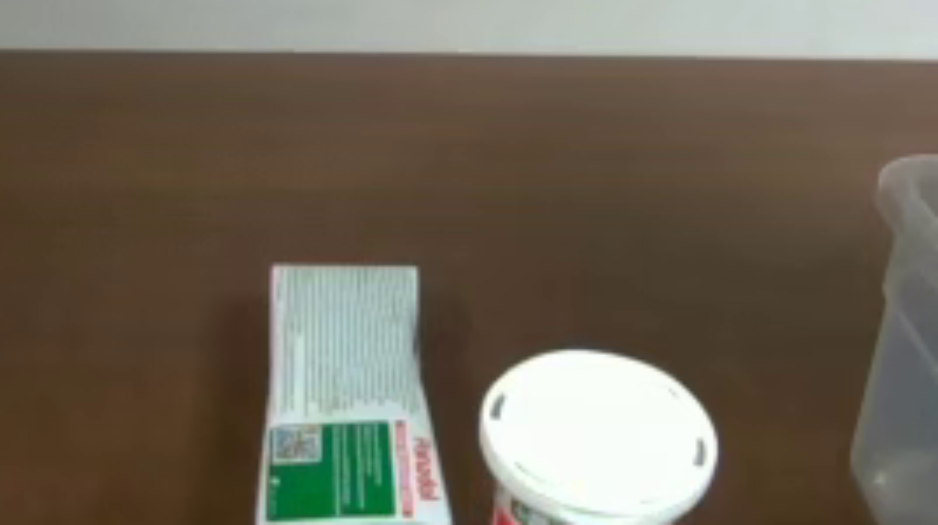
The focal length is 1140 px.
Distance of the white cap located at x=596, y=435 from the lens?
Depth: 162 mm.
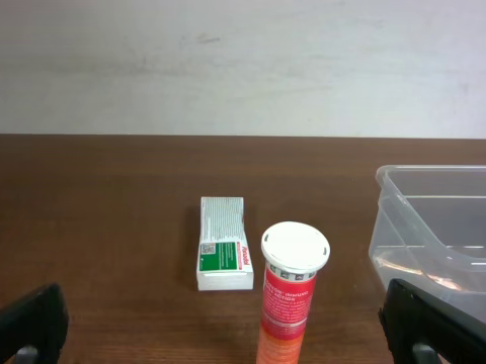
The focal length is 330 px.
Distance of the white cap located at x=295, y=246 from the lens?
Depth: 162 mm.
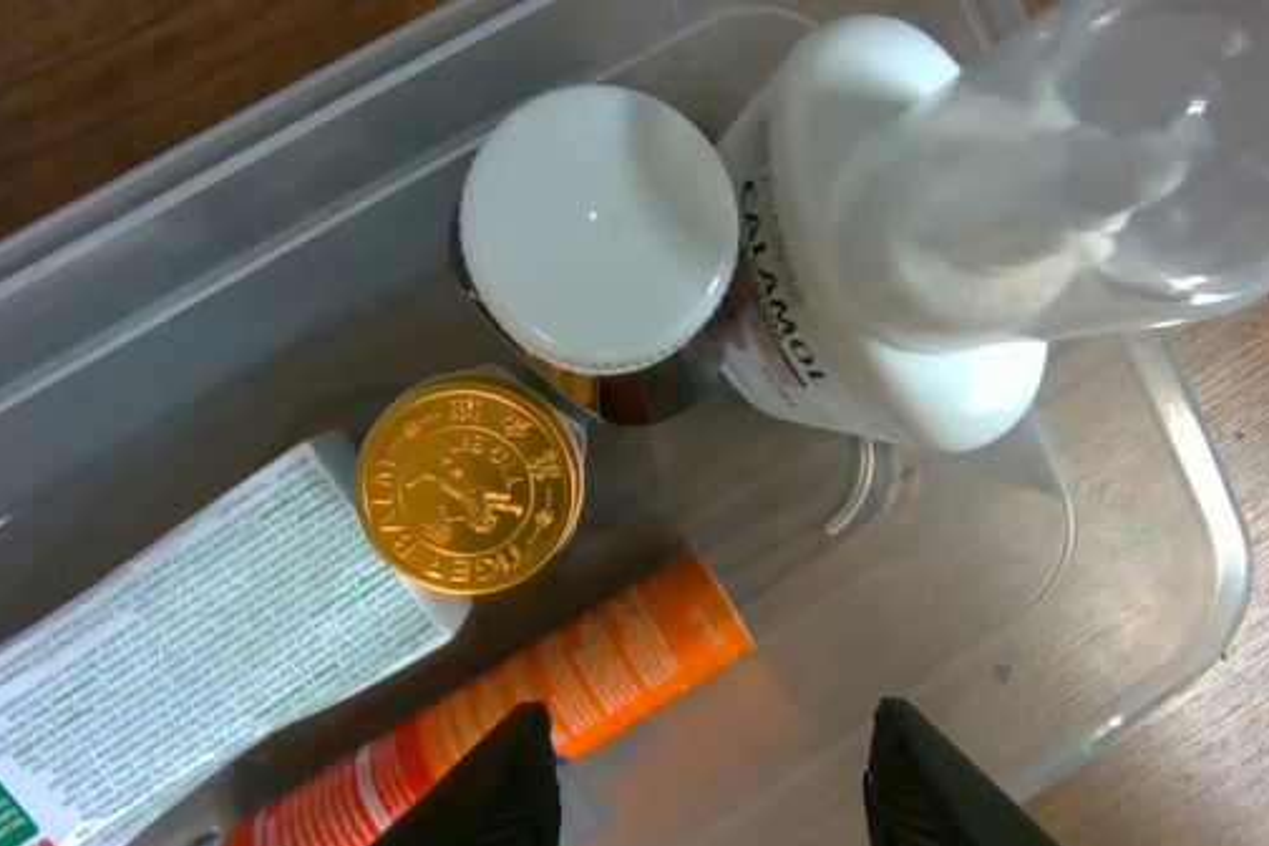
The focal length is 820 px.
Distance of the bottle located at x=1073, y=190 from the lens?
Depth: 71 mm.
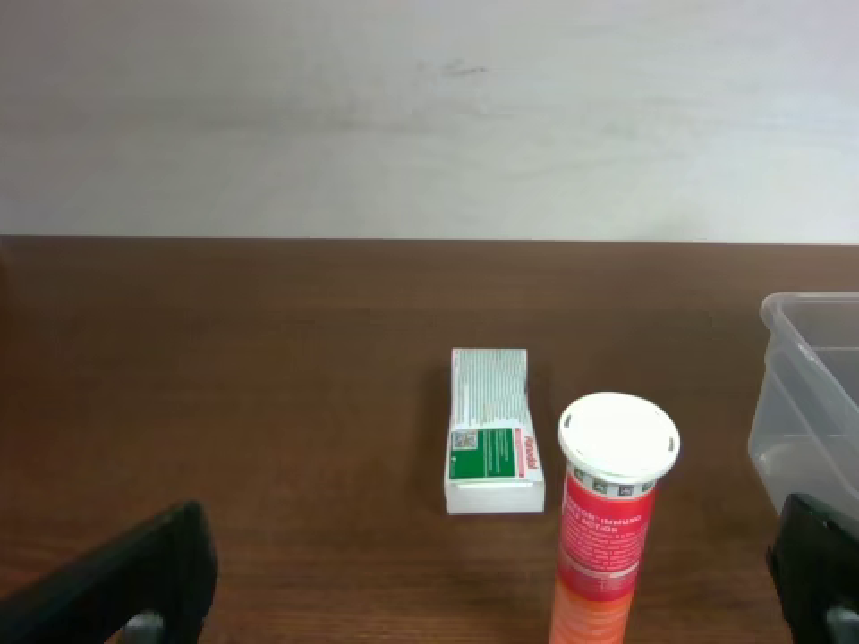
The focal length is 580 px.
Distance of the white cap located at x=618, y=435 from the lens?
Depth: 162 mm.
